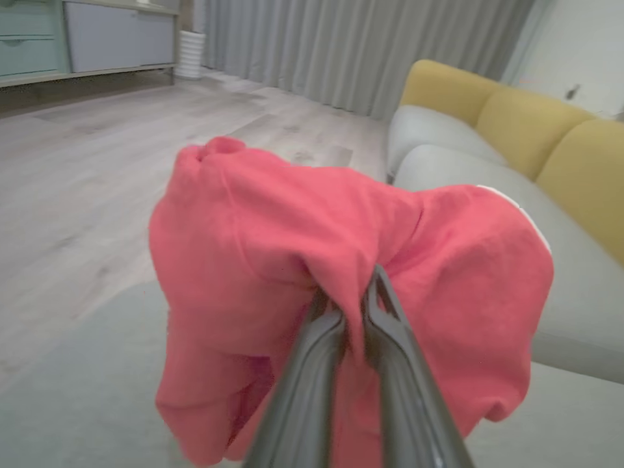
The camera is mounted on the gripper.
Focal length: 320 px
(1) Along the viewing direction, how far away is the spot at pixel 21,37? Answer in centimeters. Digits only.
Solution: 144.4
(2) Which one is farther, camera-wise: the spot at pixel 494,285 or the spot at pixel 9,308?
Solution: spot at pixel 9,308
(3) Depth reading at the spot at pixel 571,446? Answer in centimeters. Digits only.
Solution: 26.5
